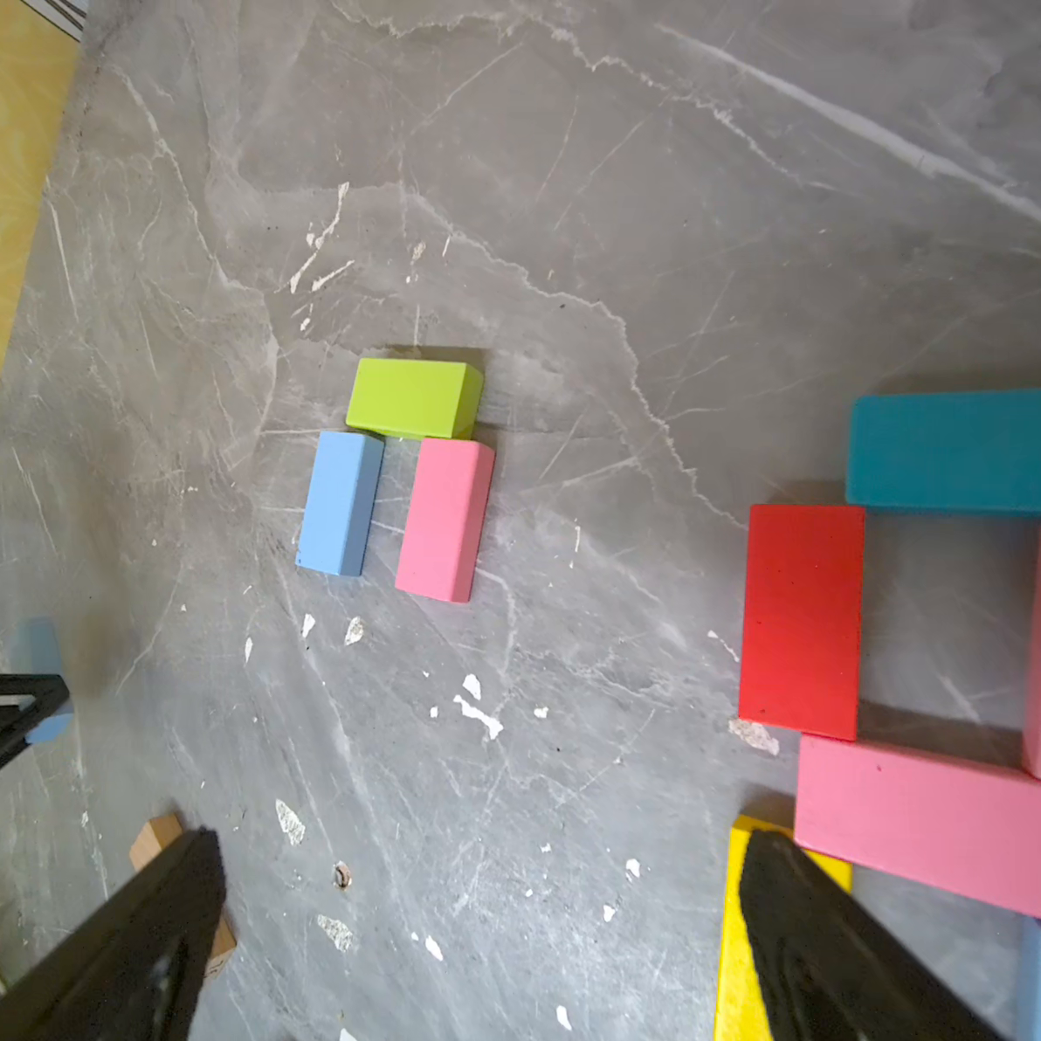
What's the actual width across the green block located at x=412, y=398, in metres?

0.031

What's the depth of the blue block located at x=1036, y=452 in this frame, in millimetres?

146

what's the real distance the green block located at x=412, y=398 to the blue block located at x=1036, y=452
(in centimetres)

19.6

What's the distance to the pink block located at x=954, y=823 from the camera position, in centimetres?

14.5

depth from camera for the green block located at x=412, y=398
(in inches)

9.8

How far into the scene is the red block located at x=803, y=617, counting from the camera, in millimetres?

167

